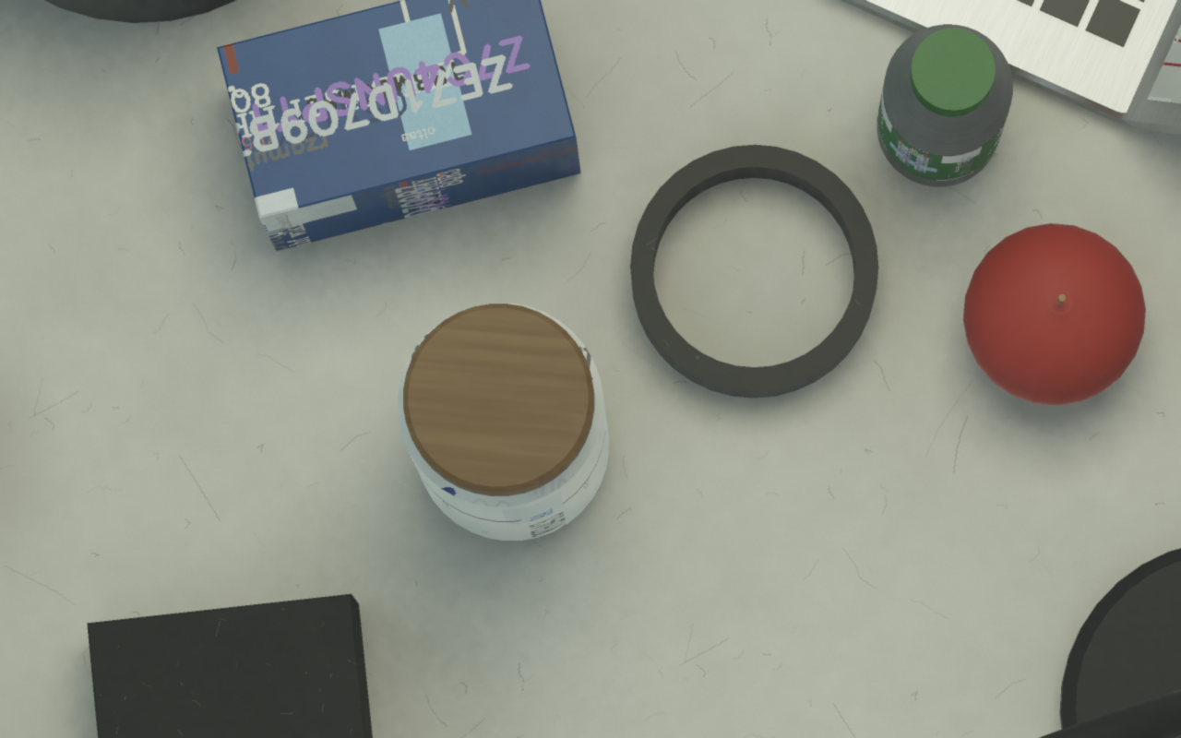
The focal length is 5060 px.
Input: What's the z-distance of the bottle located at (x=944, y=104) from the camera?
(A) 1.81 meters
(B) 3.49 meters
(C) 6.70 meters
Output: A
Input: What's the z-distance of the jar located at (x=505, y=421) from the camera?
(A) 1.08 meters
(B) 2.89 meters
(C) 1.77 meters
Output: C
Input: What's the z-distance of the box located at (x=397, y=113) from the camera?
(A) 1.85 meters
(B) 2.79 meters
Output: A
